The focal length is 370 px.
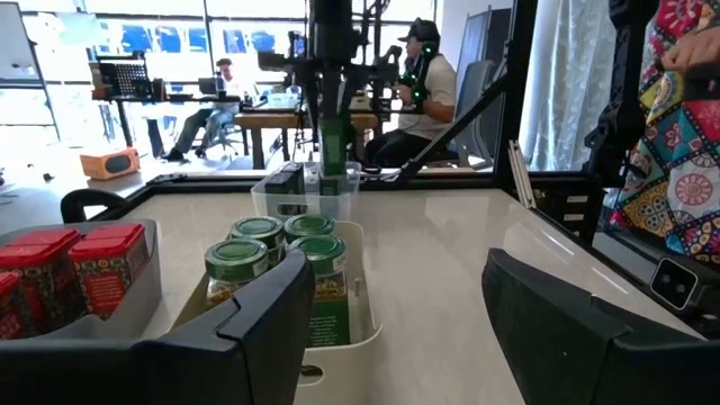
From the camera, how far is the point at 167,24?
310.1cm

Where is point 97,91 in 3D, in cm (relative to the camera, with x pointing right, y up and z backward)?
(-201.8, 88.6, -273.8)

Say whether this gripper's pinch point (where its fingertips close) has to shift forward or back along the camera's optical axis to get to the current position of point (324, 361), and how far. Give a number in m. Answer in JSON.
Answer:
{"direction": "forward", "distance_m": 0.134}

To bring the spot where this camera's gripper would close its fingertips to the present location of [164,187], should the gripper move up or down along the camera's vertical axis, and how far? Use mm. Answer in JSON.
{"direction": "up", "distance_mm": 64}

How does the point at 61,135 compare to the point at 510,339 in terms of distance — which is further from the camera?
the point at 61,135

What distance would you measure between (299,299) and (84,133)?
400.8cm

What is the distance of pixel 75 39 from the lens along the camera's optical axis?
9.806ft

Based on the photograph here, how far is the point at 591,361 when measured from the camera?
0.202 feet

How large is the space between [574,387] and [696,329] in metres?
0.470

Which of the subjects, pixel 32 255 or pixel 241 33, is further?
pixel 241 33

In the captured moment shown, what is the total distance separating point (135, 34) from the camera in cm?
308.1

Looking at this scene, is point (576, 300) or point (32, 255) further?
point (32, 255)

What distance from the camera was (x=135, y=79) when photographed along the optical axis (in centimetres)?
278.0

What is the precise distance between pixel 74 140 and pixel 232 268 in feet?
12.738

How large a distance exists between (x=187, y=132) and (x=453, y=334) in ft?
10.264

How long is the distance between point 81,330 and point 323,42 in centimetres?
37.1

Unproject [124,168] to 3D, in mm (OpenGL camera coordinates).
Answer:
(-1736, 293, -2628)

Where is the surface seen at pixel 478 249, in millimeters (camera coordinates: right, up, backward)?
(167, -59, -526)

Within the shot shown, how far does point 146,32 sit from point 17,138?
1.429 m

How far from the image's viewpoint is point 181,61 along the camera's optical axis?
10.494ft

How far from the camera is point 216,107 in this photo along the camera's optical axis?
302.3 centimetres

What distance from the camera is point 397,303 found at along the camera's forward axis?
0.395 m

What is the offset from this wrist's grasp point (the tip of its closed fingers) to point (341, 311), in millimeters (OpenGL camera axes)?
(-27, -63, -181)

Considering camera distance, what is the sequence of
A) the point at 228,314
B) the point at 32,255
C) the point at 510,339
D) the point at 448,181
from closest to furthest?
the point at 228,314, the point at 510,339, the point at 32,255, the point at 448,181

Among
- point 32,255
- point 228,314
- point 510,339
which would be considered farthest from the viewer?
point 32,255

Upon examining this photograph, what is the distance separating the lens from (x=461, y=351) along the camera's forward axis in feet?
1.074

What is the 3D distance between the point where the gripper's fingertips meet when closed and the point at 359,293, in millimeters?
278
